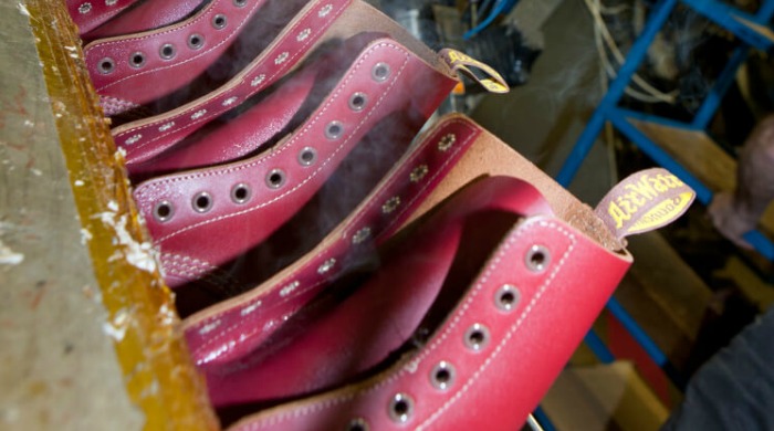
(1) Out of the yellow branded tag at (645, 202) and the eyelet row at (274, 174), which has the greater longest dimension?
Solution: Larger one: the eyelet row.
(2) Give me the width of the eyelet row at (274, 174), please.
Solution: roughly 0.01 m
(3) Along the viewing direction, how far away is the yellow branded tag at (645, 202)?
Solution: About 0.36 m.
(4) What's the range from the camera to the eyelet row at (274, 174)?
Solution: 0.42 m, roughly.
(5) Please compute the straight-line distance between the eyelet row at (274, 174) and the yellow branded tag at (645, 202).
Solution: Somewhere around 0.20 m.
